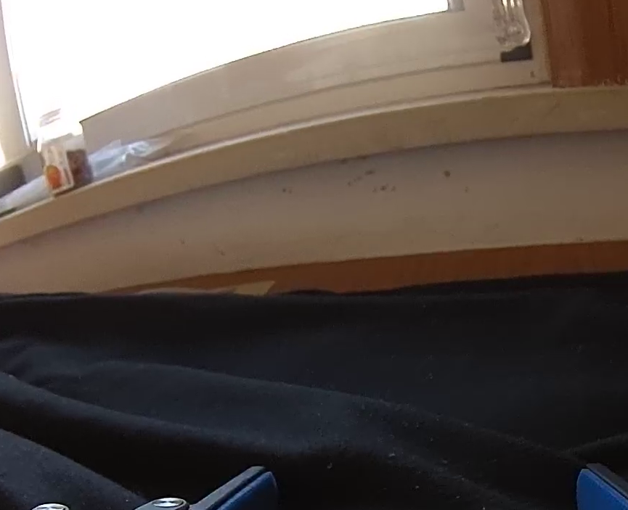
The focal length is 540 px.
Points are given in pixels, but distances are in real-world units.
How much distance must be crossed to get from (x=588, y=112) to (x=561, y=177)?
6.3 centimetres

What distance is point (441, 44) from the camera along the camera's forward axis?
0.435 meters

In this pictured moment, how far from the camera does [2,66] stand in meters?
0.641

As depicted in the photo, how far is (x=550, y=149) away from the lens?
0.340m

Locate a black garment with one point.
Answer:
(415,383)

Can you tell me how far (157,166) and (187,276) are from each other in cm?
11.9

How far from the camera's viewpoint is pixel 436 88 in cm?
44.8

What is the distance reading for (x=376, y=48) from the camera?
45.8cm

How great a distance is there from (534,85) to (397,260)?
0.178 meters

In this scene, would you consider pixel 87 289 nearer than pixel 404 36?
No

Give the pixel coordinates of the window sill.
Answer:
[415,133]

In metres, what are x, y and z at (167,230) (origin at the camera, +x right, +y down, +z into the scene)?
(-0.135, -0.026, 0.486)

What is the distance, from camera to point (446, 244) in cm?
39.1

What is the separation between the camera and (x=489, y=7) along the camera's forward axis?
0.409m

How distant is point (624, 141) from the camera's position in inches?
12.46

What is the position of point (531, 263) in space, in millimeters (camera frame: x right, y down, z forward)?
(141, 3, 334)

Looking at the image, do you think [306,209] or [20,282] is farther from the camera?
[20,282]
